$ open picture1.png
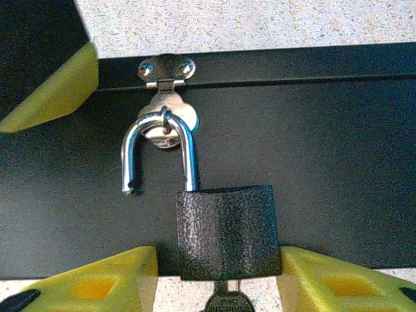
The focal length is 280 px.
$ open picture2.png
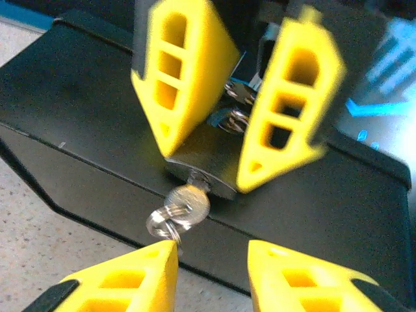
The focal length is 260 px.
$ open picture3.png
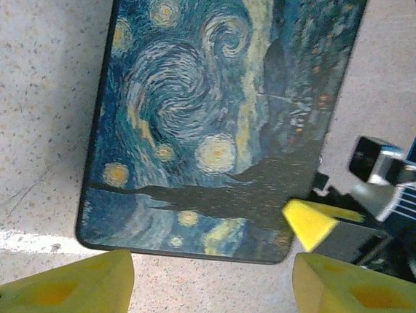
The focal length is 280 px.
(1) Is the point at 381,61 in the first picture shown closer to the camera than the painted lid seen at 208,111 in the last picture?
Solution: yes
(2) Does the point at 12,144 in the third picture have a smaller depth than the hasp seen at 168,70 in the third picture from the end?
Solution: no
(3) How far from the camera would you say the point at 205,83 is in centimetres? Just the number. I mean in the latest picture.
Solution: 20.1
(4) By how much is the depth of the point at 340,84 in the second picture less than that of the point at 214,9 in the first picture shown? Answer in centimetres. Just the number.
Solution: 25.7
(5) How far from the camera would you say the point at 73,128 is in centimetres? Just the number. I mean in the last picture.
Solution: 25.4
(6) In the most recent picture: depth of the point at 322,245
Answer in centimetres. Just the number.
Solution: 22.3
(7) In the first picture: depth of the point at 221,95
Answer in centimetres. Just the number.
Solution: 10.9
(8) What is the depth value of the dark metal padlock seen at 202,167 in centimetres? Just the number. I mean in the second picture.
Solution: 10.3
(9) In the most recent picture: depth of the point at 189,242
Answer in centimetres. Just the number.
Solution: 22.4
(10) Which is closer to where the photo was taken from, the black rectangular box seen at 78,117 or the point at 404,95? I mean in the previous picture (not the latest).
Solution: black rectangular box seen at 78,117
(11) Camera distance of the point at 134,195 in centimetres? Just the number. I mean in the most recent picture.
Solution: 20.4
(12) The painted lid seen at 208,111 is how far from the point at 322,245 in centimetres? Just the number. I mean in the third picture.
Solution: 13.8
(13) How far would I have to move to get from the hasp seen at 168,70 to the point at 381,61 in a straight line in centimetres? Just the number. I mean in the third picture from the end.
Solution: 8.8
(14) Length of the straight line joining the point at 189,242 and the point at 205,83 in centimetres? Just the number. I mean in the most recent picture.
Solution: 12.2
